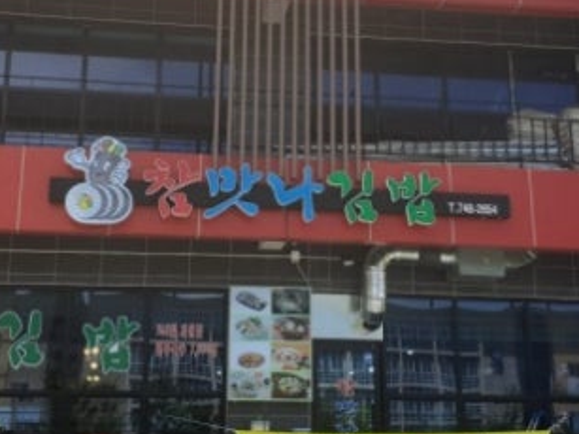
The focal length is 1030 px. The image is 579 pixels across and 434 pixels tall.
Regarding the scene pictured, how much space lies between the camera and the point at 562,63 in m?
16.7

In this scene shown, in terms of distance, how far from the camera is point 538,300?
50.9 feet

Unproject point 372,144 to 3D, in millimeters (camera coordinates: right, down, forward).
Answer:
(1275, -1121, 15712)

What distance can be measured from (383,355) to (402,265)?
4.33 ft

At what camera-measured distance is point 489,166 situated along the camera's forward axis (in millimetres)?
14210

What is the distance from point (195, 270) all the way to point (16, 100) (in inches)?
148

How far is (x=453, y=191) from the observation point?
14032 millimetres

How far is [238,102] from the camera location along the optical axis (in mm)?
14464

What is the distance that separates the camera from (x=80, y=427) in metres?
14.2

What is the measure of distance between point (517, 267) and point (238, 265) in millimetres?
4106

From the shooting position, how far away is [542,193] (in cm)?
1426

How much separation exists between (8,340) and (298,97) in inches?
206

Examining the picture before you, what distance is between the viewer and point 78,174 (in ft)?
43.9

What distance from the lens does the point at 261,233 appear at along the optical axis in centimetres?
1368

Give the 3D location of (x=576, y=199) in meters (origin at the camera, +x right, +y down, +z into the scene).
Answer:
(3.99, -0.26, 14.34)

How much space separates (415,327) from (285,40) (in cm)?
462

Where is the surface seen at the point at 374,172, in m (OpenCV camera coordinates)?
(1.16, -0.61, 14.00)

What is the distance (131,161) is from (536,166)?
20.3 feet
